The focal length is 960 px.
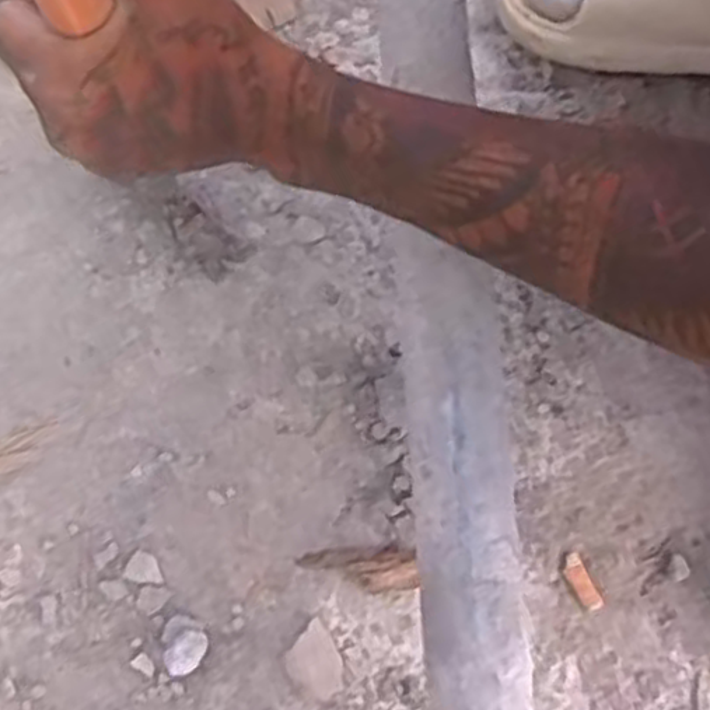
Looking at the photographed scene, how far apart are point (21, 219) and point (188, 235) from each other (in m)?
0.115

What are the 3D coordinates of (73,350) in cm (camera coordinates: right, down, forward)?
(-16.8, -0.3, 57.6)

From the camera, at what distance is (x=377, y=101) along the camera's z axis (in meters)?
0.361

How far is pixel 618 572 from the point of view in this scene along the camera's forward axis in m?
0.564

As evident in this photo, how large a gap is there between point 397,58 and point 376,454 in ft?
0.746

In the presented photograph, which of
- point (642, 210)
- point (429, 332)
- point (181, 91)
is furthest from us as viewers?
point (429, 332)

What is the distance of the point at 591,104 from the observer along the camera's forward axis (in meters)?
0.606

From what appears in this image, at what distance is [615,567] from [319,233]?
26.1 centimetres

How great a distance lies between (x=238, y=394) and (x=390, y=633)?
0.528ft

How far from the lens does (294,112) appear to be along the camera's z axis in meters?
0.365

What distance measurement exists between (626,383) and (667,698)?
0.176 m

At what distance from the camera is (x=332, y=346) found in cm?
57.9

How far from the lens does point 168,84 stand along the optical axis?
1.157 ft

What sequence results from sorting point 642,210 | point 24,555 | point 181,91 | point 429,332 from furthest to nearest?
point 24,555
point 429,332
point 181,91
point 642,210

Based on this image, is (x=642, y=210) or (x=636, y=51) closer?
(x=642, y=210)

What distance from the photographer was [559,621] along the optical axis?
0.559m

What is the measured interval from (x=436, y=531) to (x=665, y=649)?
0.204m

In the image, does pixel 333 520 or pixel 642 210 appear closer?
pixel 642 210

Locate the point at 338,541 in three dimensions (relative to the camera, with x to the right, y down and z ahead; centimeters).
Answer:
(-1.0, 10.6, 56.1)

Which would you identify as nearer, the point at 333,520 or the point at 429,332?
the point at 429,332

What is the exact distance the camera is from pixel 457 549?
1.422 ft

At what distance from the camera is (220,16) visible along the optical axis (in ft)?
1.187

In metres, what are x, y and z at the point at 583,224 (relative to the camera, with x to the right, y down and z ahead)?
(0.079, -0.045, 0.329)
